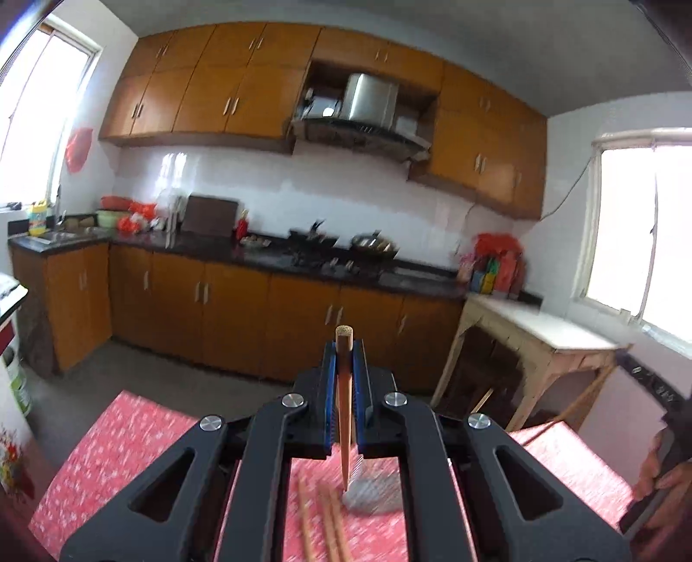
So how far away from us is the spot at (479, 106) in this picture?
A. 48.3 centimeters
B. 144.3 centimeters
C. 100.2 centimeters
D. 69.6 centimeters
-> B.
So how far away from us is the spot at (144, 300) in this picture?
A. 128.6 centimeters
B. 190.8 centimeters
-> A.
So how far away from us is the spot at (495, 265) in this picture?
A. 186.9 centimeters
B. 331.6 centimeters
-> A.
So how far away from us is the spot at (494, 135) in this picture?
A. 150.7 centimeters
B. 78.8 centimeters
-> A.
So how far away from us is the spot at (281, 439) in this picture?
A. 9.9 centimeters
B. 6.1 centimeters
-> B.
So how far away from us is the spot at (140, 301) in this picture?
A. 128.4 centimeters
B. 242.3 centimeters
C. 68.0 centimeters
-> A.
